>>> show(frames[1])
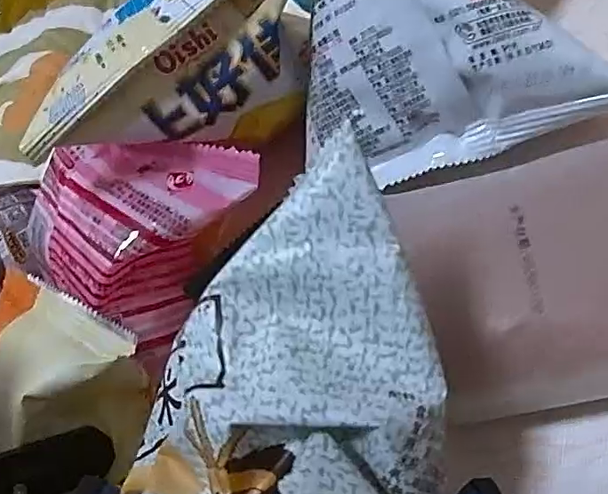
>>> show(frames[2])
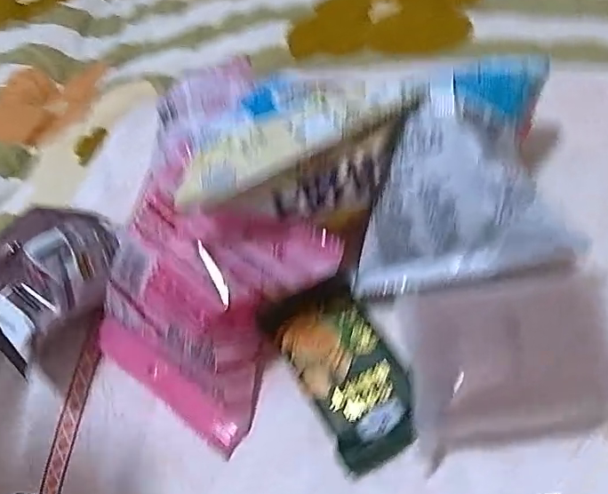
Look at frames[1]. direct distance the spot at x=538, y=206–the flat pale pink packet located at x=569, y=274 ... 2.1 cm
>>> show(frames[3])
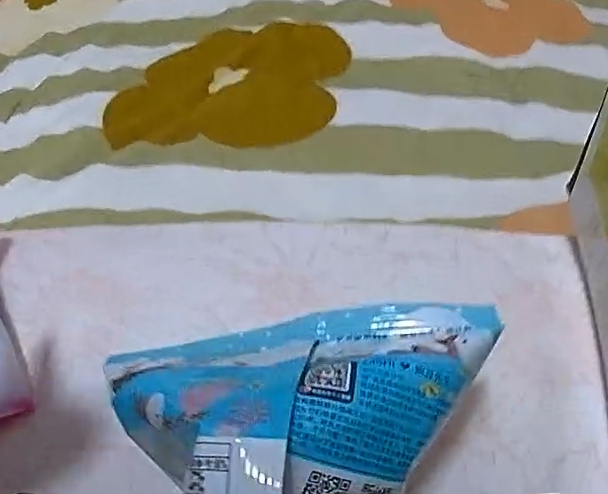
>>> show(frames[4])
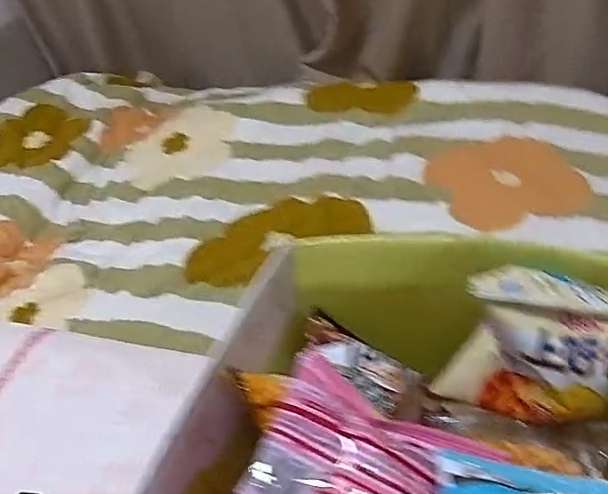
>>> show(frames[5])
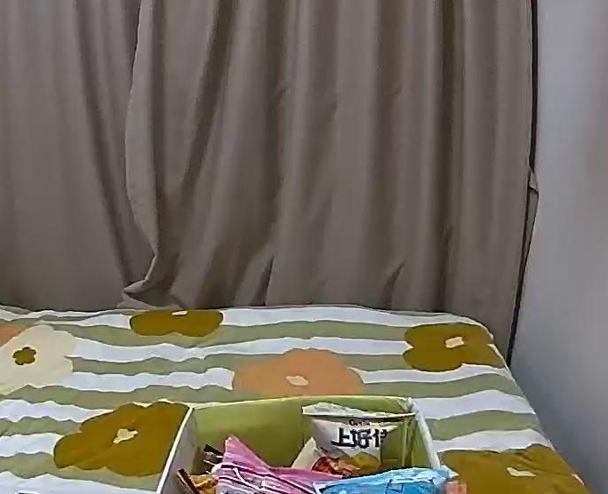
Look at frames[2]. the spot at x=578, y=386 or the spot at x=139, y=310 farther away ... the spot at x=139, y=310
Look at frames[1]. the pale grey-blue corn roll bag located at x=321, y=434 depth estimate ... 8.4 cm
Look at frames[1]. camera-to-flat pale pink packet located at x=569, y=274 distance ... 12.0 cm
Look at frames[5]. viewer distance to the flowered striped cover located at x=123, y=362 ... 132.4 cm
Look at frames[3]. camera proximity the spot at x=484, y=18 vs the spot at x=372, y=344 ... the spot at x=372, y=344
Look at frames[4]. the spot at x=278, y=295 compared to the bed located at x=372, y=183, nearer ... the spot at x=278, y=295
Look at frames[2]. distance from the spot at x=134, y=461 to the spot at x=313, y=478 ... 10.4 cm
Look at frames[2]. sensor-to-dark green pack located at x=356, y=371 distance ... 25.5 cm
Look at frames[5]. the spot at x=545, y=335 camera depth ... 142.2 cm
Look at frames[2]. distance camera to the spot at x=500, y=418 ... 21.0 cm
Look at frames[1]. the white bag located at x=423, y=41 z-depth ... 15.4 cm
